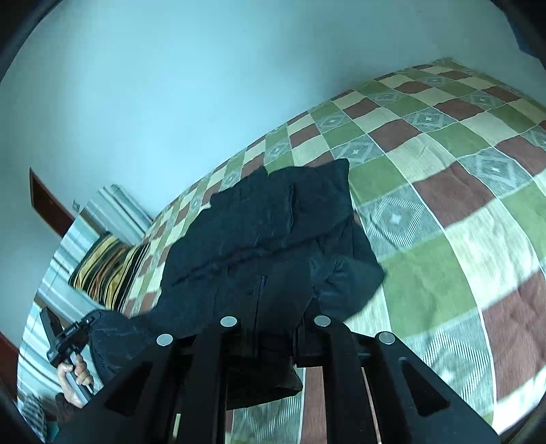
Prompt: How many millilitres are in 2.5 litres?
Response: 2,500 millilitres

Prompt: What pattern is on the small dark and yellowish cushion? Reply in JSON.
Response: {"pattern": "stripes"}

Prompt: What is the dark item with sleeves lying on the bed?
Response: It is a dark garment that looks like a jacket.

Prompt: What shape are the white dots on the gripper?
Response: Round

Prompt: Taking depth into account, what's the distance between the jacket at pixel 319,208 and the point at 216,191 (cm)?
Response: About 51.2cm.

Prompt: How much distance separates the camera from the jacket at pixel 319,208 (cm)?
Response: 31.5cm.

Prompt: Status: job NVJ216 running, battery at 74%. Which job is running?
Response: The running job is NVJ216.

